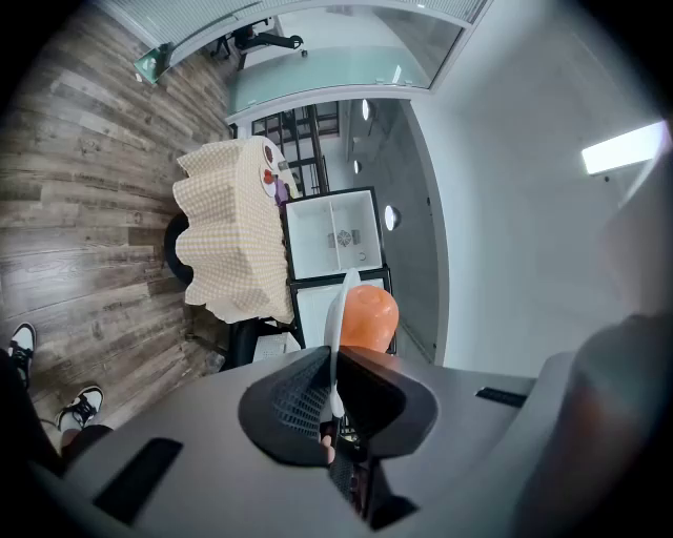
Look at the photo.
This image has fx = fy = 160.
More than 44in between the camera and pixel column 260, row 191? no
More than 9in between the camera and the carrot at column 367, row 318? no
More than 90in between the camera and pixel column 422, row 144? no
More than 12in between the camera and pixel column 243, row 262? yes
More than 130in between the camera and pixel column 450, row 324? no
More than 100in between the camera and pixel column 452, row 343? no
